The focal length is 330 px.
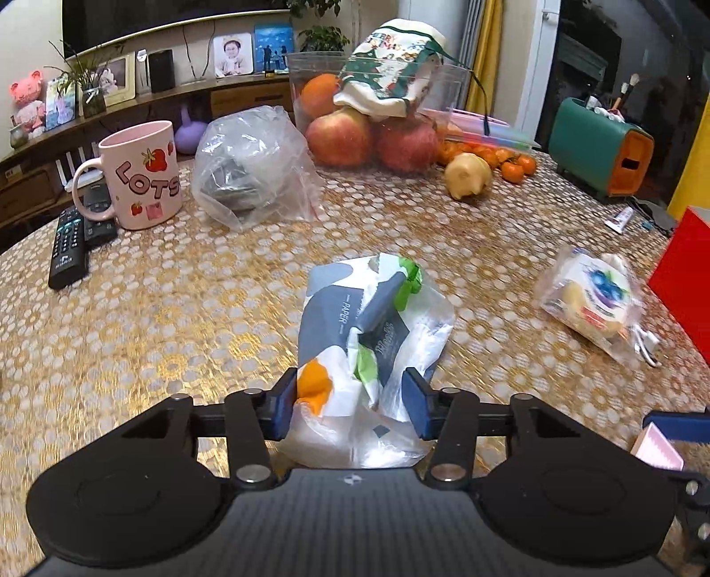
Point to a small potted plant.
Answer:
(90, 90)

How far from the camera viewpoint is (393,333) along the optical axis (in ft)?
0.484

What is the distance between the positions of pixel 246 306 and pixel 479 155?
382 mm

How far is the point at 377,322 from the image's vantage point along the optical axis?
0.135 meters

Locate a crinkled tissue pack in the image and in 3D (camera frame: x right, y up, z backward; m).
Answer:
(368,337), at (0.006, -0.016, -0.132)

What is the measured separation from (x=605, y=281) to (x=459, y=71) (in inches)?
12.60

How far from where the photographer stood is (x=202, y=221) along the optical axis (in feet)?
0.975

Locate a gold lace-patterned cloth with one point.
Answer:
[186, 320]

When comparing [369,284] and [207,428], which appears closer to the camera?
[207,428]

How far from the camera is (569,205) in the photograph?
391 mm

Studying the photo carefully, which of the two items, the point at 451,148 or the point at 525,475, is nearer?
the point at 525,475

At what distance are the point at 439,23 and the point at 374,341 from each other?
1.645 m

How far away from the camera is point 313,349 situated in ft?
0.440

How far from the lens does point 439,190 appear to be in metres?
0.369

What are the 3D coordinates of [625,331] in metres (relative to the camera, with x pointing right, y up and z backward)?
(0.198, -0.026, -0.180)

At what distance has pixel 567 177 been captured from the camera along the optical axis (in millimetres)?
478

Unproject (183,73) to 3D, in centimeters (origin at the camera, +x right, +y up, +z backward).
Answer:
(-83.7, 110.8, -122.3)

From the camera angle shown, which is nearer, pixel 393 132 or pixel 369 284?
pixel 369 284

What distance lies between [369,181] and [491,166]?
0.187 meters

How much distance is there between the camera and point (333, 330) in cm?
13.3
